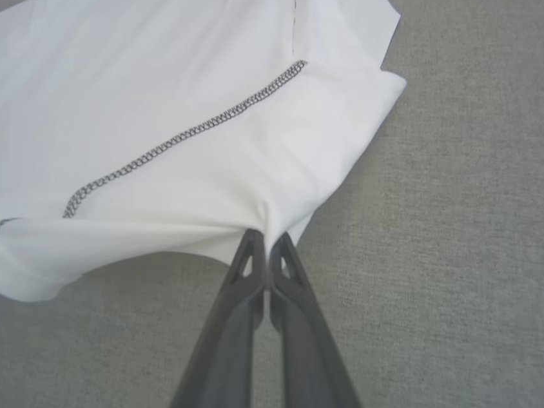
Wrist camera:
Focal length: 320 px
Q: Estimate the extra distance from the camera to pixel (265, 18) compared with pixel (424, 329). Answer in a sentence.
A: In this image, pixel (265, 18) is behind pixel (424, 329) by roughly 70 millimeters.
Q: closer to camera: pixel (221, 170) or pixel (201, 111)? Answer in a sentence.
A: Of pixel (201, 111) and pixel (221, 170), the one nearer the lens is pixel (221, 170).
Q: How far does pixel (424, 329) sit from pixel (265, 18)? Answer in a sentence.
A: Pixel (265, 18) and pixel (424, 329) are 215 millimeters apart.
